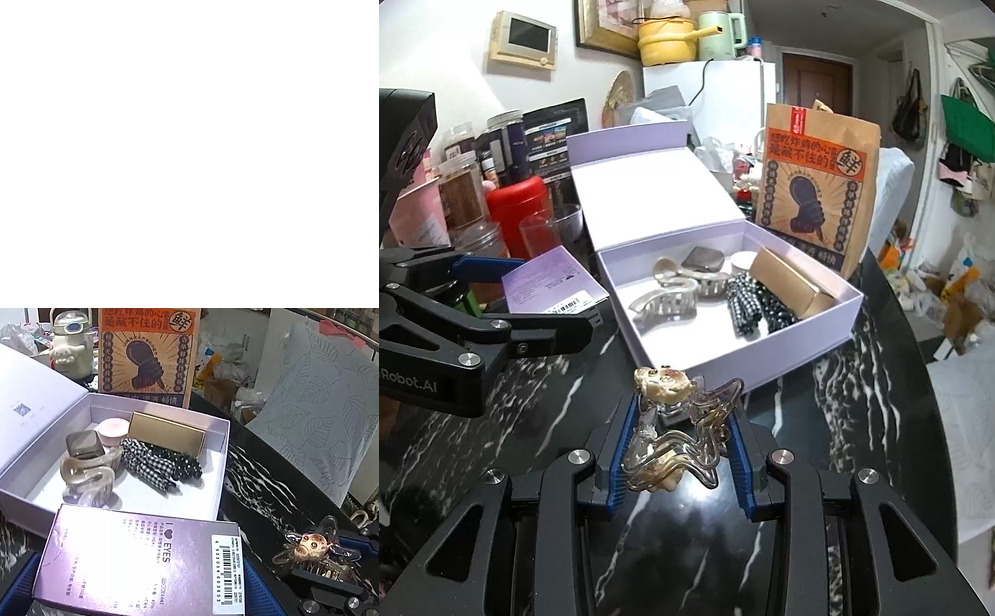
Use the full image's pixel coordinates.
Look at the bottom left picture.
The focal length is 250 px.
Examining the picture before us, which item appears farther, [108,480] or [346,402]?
[346,402]

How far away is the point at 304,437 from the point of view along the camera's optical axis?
81.4 cm

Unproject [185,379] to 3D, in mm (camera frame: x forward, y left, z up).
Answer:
(393, 4, 134)

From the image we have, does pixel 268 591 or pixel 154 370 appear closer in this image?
pixel 268 591

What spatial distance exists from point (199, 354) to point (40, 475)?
2079mm

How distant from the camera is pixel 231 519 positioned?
292mm

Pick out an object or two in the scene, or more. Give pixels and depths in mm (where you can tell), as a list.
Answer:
- round pale pink jar [113,432]: 343 mm
- gold rectangular case [166,433]: 326 mm
- dark square compact [83,445]: 291 mm
- white barcode label [228,575]: 99 mm
- open lilac cardboard box [215,489]

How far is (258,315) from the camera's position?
1903 millimetres

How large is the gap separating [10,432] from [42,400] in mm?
77

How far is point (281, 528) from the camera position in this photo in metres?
0.29

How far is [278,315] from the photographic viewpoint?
1457mm

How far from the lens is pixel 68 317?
0.43 metres

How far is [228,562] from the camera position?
0.10m

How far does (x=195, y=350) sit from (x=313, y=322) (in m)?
1.40

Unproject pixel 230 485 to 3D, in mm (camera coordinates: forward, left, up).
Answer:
(337, -56, -31)

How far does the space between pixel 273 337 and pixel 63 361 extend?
1549 millimetres

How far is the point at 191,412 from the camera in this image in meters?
0.35

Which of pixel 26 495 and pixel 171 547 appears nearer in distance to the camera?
pixel 171 547
